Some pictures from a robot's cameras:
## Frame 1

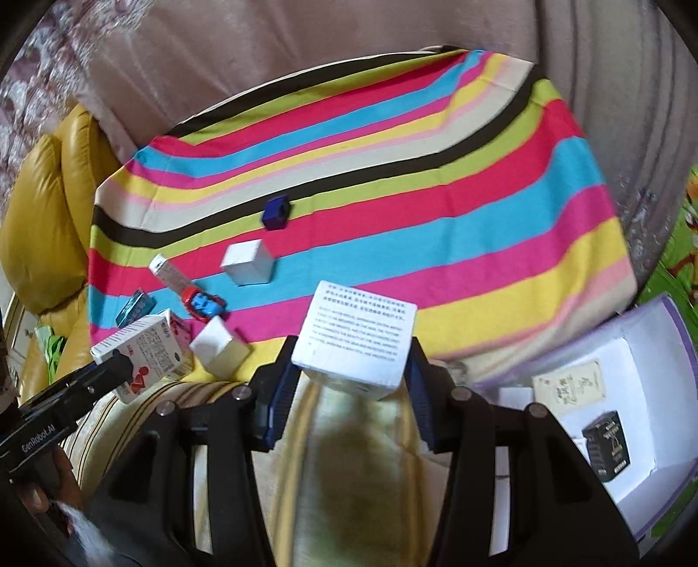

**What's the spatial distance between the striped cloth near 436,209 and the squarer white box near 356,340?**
roughly 0.252 meters

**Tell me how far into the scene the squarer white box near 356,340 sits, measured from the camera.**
roughly 0.095 meters

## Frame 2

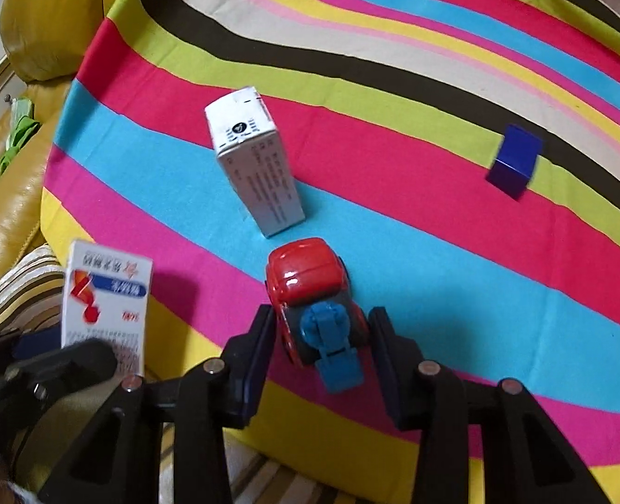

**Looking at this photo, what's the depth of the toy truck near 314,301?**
roughly 0.103 meters

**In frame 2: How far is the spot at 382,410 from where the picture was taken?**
roughly 0.119 meters

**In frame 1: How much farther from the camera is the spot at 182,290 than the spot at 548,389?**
roughly 0.082 meters

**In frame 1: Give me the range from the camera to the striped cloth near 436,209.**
roughly 0.304 meters

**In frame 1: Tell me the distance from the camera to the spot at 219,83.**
roughly 0.470 meters

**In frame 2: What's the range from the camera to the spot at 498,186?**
roughly 0.153 meters

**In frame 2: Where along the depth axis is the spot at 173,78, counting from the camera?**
roughly 0.229 meters

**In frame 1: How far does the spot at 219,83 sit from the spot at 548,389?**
roughly 0.820 meters

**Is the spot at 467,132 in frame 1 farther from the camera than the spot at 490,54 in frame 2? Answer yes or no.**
yes

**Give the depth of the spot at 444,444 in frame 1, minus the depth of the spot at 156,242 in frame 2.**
-0.106 meters

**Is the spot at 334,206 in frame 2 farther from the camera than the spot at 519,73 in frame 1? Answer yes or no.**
no

